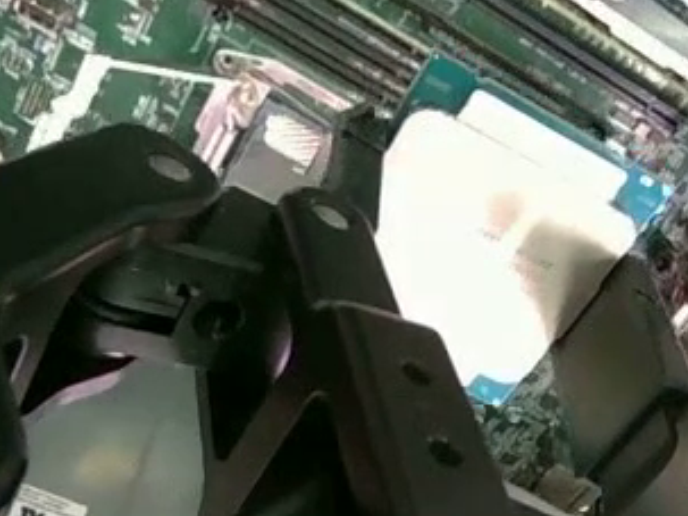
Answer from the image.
Guess how far the surface at (498, 426) is from the lens. Approx. 39.0 cm.
distance camera the surface at (661, 385) Approx. 12.3 cm.
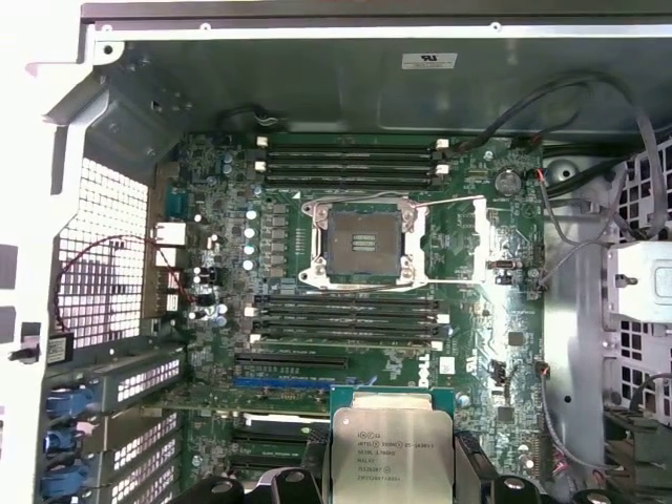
Guess how far the surface at (398, 64) is from the lens. Approx. 23.4 cm.
distance camera the surface at (137, 413) Approx. 25.8 cm.
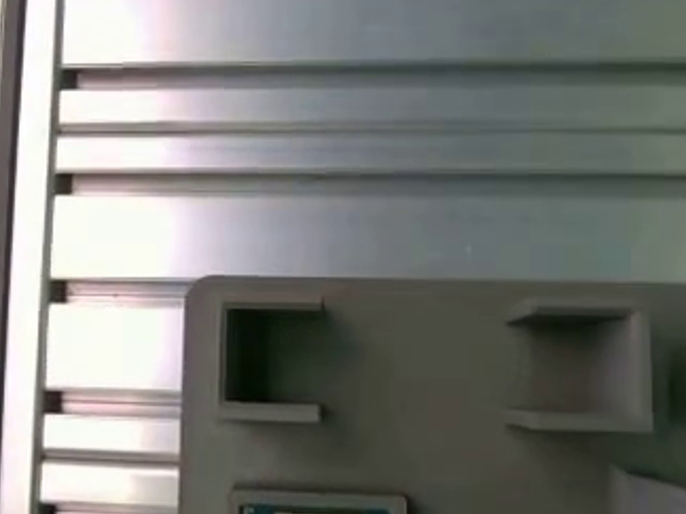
Guess how far the surface at (155, 430) is from the lens. Approx. 28.4 cm.
distance camera the surface at (337, 504) Approx. 26.6 cm.
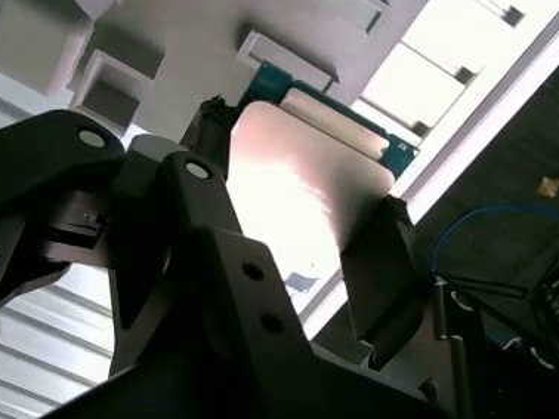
Guess how far the surface at (472, 283) is from the lens. Approx. 143.5 cm.
distance camera the surface at (343, 215) Approx. 15.4 cm.
